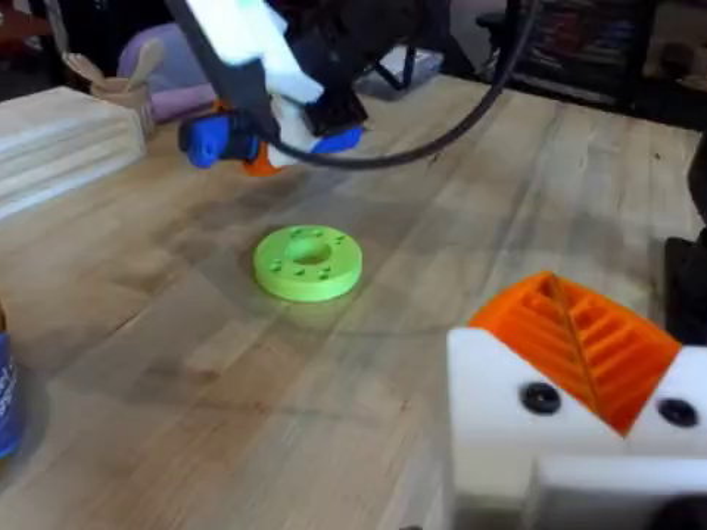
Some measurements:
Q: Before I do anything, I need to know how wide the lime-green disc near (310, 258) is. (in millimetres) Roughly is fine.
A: 86
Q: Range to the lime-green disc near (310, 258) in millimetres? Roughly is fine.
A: 464
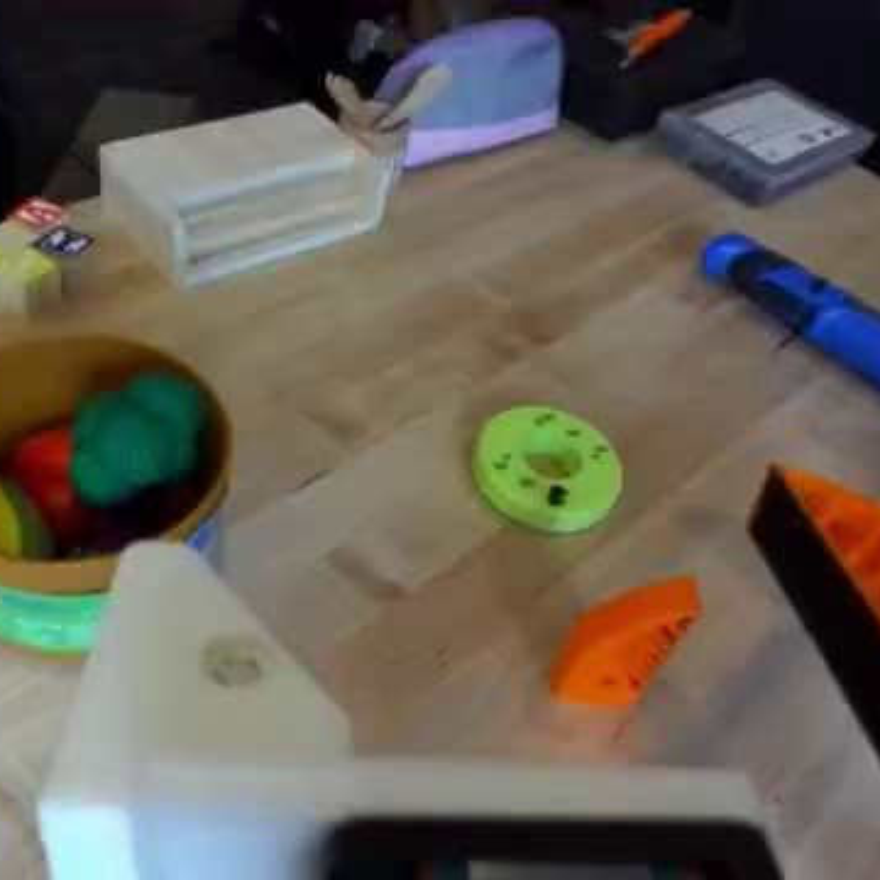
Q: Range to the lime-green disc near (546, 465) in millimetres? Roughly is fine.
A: 545
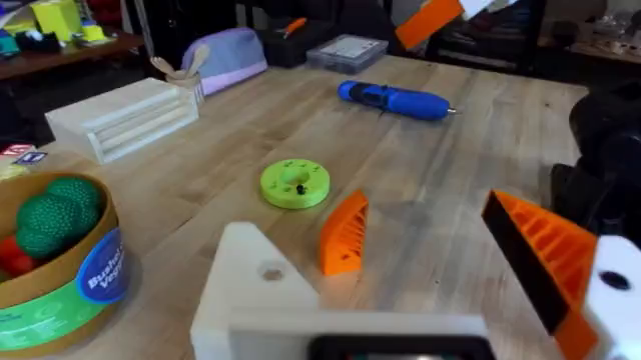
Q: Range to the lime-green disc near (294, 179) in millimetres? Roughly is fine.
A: 485
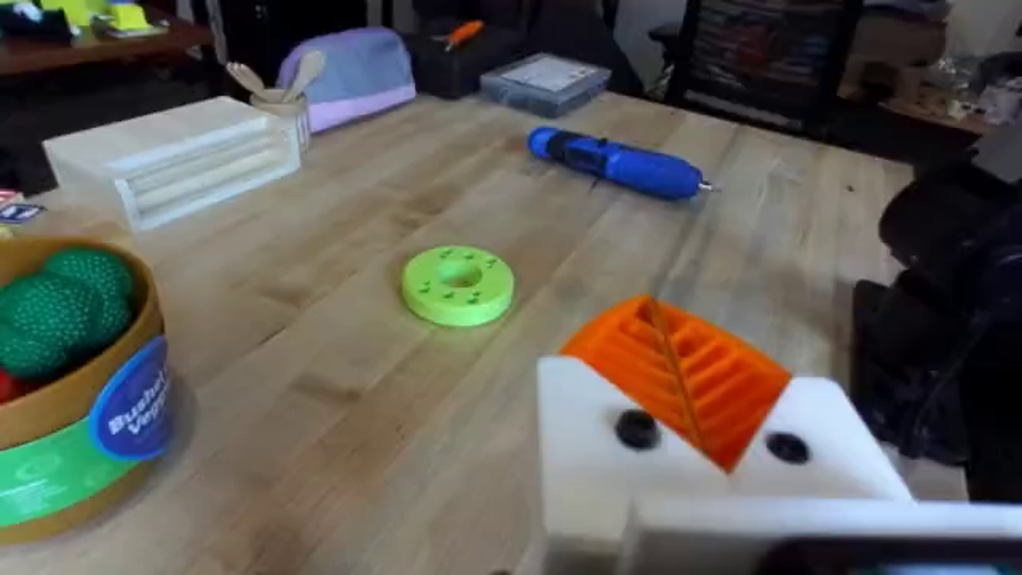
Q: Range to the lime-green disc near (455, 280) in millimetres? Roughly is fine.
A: 480
